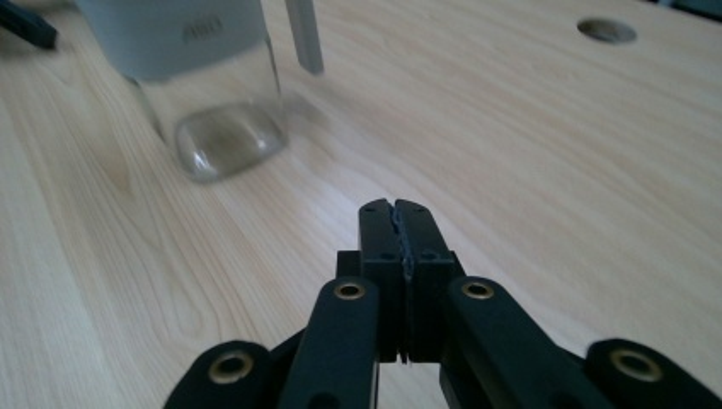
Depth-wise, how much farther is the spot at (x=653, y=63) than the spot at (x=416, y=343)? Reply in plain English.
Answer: 21.9 cm behind.
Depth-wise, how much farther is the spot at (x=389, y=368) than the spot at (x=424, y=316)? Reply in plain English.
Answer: 7.4 cm behind.
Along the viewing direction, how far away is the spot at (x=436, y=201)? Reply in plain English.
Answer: About 20.8 cm from the camera.
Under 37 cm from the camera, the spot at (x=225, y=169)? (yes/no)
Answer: Yes.
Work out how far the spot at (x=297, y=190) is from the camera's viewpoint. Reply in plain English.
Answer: 21.4 cm or so.
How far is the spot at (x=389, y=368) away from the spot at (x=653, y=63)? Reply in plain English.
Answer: The distance is about 32.3 cm.
